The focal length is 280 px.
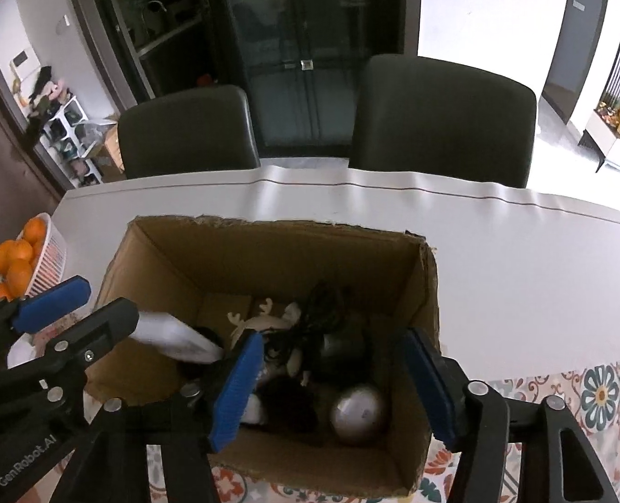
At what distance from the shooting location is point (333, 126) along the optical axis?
138.7 cm

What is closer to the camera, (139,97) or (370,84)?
(370,84)

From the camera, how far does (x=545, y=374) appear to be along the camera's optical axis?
0.217m

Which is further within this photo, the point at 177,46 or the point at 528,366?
the point at 177,46

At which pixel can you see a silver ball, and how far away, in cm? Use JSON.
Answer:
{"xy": [358, 413], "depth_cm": 19.7}

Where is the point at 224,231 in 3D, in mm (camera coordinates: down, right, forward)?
(-15, -61, 195)

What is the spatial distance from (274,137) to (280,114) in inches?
6.50

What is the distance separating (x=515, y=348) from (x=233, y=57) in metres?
1.450

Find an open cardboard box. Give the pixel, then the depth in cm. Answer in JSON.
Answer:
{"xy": [425, 294], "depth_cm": 15.3}

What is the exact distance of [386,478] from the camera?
0.112m

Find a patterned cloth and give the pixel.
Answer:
[604,399]

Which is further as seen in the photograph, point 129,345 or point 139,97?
point 139,97

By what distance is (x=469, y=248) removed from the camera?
0.318m

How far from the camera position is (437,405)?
70 mm

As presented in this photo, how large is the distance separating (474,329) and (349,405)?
0.167m

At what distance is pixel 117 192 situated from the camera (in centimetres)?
49.6

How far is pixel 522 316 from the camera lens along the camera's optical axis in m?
0.260

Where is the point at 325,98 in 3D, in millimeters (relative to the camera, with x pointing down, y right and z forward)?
(-748, 65, 1244)

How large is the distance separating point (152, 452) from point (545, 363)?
0.476 meters

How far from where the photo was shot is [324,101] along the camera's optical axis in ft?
4.128
